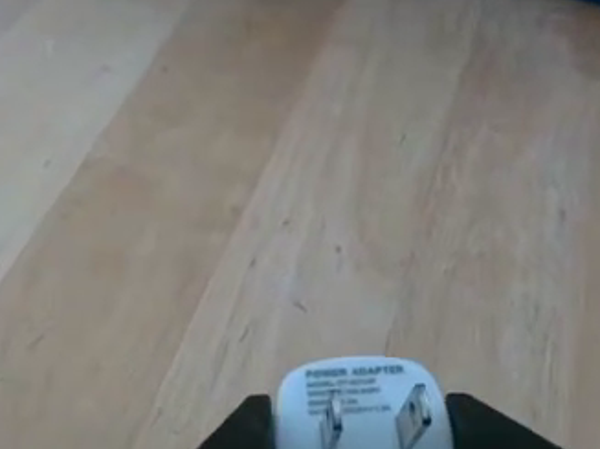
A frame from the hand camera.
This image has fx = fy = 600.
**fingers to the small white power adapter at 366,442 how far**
0.015 m

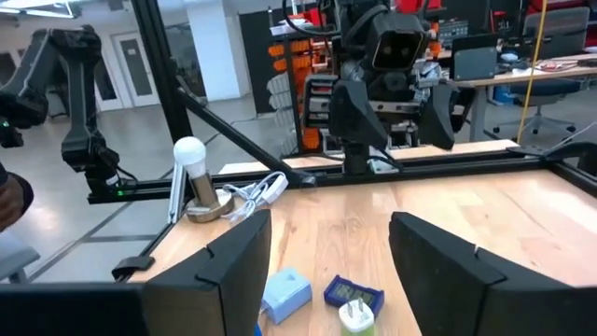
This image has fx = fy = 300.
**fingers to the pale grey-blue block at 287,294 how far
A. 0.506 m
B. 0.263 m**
B. 0.263 m

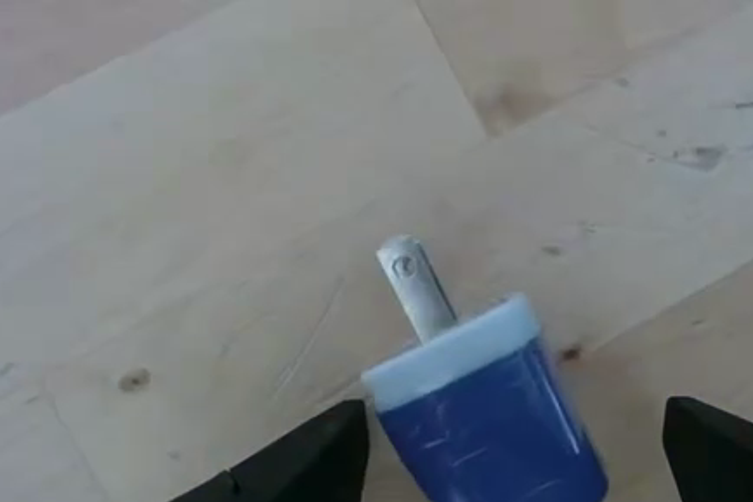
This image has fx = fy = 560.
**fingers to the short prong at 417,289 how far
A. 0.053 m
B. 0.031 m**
B. 0.031 m

